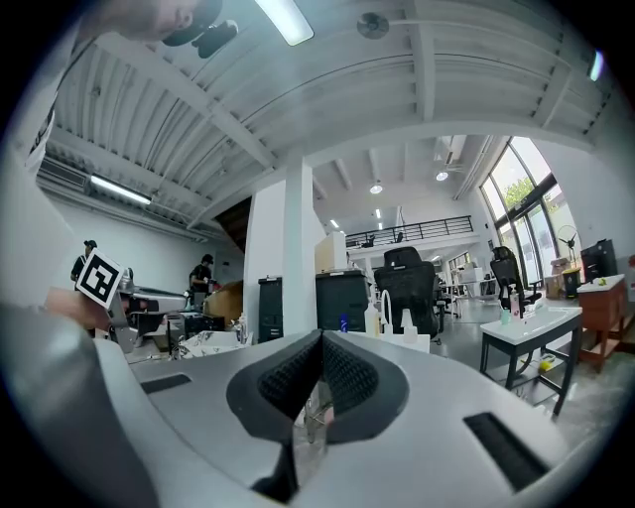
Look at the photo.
Pixel 219,247 or pixel 318,270: which one is farther away from the camera? Pixel 219,247.
What's the camera depth reading for pixel 196,347? 0.73 metres.
What's the front-to-back distance from pixel 402,292 to pixel 211,147, relative to the camera? 0.26 metres.
What distance is there between pixel 297,206 and pixel 196,347? 1.42 metres.
Say which is more distant from the camera: pixel 297,206 or pixel 426,204. Pixel 426,204.
Between pixel 211,147 and pixel 426,204, how far is it? 7.61 metres.
